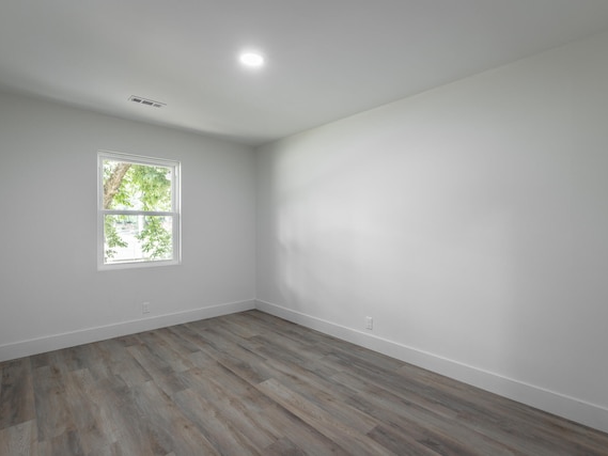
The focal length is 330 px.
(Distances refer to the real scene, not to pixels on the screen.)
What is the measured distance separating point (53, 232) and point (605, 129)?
15.7 feet

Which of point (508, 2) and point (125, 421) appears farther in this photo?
point (125, 421)

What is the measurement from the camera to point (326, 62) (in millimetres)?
2526

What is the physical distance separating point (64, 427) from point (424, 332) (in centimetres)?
286

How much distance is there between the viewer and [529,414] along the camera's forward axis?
228cm

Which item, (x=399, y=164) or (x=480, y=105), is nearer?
(x=480, y=105)

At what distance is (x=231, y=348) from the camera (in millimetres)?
3487

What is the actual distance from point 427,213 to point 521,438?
1.76m

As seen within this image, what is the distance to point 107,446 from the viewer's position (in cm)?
194

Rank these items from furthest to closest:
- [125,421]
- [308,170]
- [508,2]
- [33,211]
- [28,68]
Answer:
1. [308,170]
2. [33,211]
3. [28,68]
4. [125,421]
5. [508,2]

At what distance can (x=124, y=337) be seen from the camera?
3.76 m

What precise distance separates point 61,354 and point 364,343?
3.13 metres

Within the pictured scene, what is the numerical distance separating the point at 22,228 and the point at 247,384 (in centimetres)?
270

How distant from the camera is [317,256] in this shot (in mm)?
4110

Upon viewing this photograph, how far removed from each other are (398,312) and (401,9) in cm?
253

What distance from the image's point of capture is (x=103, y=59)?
2.48 m

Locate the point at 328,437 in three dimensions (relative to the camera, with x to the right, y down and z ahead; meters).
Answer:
(0.15, 1.31, 2.04)

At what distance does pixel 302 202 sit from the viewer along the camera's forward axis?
4.33 meters

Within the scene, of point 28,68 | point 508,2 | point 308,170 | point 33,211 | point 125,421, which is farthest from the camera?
point 308,170

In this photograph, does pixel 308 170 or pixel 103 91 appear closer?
pixel 103 91

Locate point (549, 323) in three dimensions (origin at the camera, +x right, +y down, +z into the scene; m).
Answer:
(1.75, 0.68, 2.32)

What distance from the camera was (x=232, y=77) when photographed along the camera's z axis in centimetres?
277

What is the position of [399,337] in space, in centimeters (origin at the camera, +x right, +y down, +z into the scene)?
(94, 109, 323)
